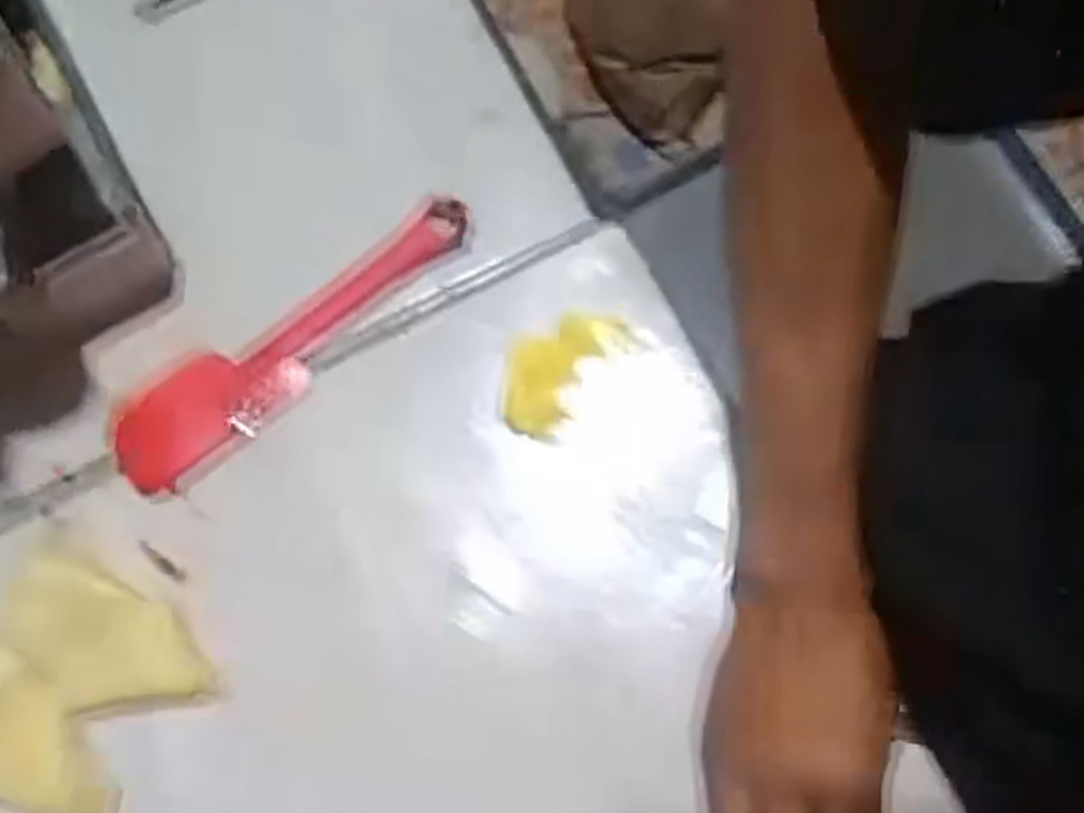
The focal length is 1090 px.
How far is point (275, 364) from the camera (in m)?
0.51
